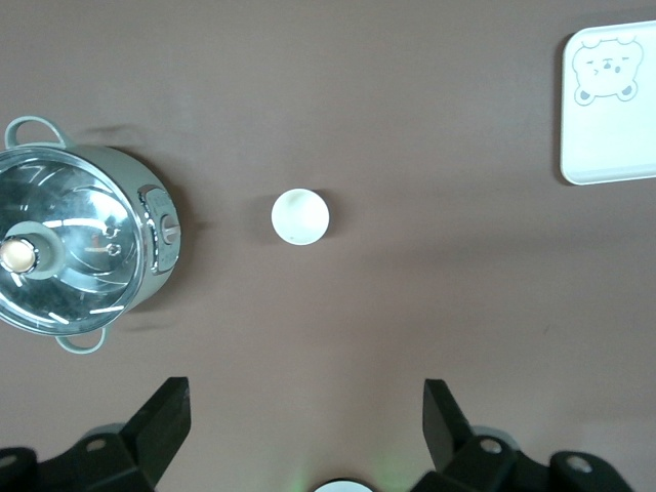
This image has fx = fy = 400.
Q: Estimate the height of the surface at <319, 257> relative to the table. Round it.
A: around 0 cm
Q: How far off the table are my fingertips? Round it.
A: around 47 cm
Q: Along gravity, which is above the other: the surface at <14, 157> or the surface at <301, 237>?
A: the surface at <14, 157>
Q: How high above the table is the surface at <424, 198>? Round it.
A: around 0 cm
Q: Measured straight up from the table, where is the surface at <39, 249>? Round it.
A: around 18 cm
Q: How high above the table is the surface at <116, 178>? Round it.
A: around 12 cm
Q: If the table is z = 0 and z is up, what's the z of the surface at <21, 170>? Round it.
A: around 12 cm
